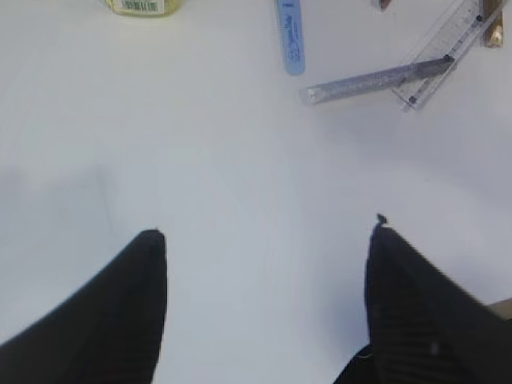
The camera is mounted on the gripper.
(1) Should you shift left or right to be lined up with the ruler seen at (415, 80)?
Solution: Right.
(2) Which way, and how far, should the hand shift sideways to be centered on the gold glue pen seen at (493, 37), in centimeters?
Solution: Right: 19.5 cm.
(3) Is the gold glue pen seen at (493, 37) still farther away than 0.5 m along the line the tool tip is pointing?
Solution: No.
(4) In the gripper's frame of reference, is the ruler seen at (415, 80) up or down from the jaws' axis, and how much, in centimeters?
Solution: Down: 4.0 cm.
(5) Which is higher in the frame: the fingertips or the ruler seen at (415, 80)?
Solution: The ruler seen at (415, 80).
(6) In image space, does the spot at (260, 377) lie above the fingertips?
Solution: No.
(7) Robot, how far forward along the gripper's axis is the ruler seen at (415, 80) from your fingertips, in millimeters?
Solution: 305 mm.
